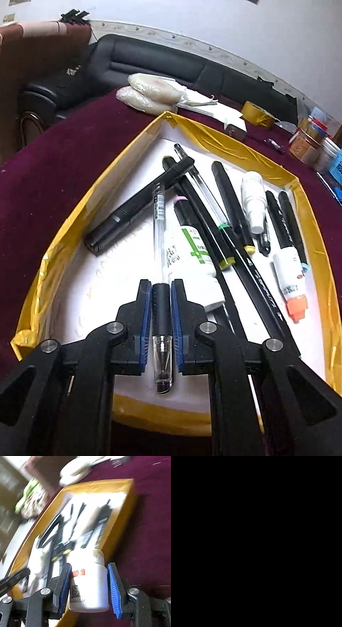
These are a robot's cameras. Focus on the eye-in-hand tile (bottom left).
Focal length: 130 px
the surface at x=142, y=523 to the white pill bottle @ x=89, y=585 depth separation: 106 mm
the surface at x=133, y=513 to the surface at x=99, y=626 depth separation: 69 mm
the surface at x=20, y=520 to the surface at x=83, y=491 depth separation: 2542 mm
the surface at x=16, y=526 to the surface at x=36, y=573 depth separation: 2574 mm
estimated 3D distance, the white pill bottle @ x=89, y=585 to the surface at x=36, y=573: 196 mm
